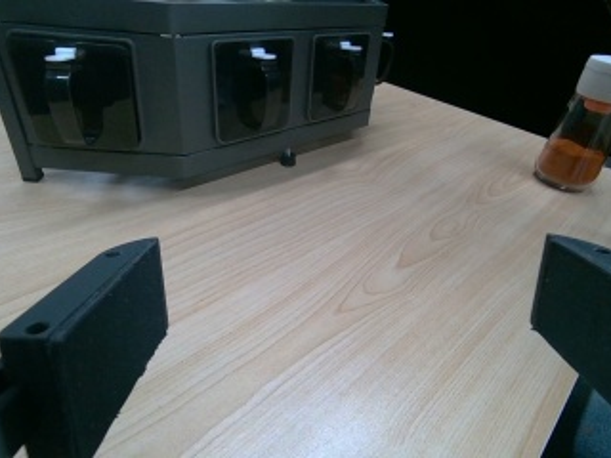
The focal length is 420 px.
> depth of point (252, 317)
It's roughly 26.2 centimetres from the lens.
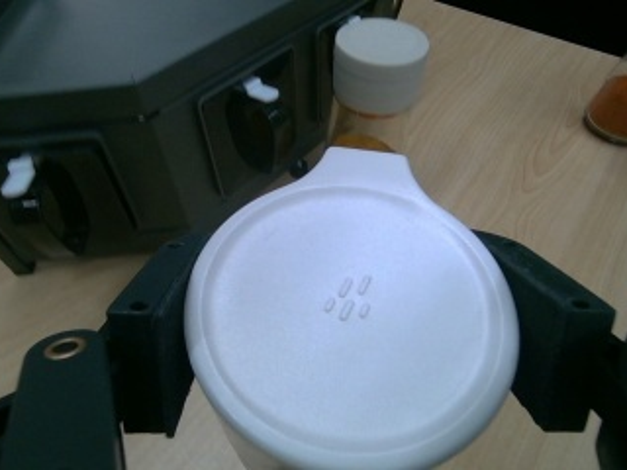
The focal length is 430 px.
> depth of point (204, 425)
It's roughly 29.3 centimetres from the lens.
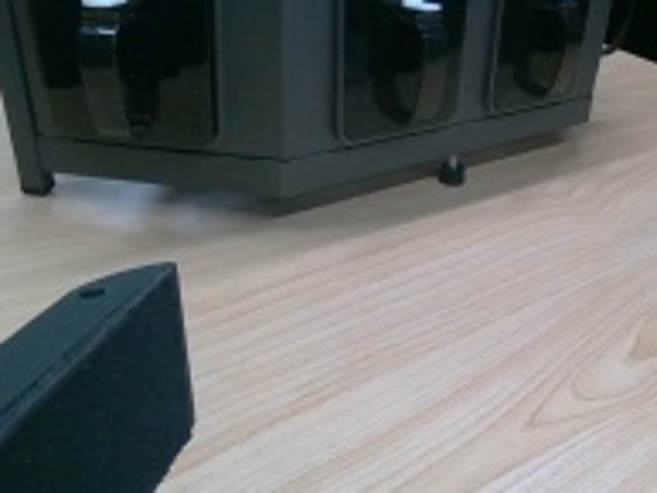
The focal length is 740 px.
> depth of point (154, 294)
It's roughly 9.1 centimetres from the lens.
